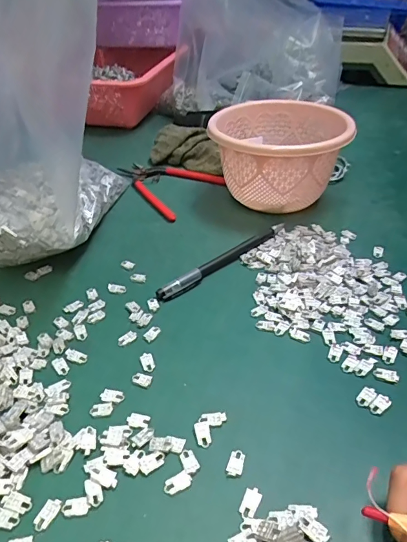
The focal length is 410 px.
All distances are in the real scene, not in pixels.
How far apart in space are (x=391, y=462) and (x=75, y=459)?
0.596ft

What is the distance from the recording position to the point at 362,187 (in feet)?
1.65

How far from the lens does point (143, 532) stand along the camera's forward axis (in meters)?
0.21

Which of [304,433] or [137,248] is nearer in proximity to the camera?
[304,433]

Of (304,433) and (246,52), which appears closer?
(304,433)

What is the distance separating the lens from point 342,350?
298 mm

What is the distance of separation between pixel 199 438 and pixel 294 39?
0.70 metres

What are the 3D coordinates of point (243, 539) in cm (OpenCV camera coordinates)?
(2.0, 13.2, 20.2)

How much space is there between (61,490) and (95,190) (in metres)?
0.29

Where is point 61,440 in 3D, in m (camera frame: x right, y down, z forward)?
(-0.085, 0.102, 0.248)

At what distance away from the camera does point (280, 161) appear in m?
0.39

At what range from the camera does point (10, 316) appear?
1.108 ft

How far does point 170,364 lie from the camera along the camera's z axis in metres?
0.29

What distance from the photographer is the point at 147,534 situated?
208 millimetres

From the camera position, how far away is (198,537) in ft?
0.68

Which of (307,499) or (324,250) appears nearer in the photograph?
(307,499)

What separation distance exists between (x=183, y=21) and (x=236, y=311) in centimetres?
52.8

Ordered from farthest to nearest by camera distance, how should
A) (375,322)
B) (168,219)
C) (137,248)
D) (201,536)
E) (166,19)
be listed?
(166,19) > (168,219) > (137,248) > (375,322) > (201,536)

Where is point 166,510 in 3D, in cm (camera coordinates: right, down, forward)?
(-1.9, 12.6, 21.7)

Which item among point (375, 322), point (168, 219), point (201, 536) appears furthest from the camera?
point (168, 219)

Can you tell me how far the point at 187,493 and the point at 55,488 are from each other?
7.3 centimetres

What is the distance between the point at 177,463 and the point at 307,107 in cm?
40.8

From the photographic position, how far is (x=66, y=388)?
0.28 metres
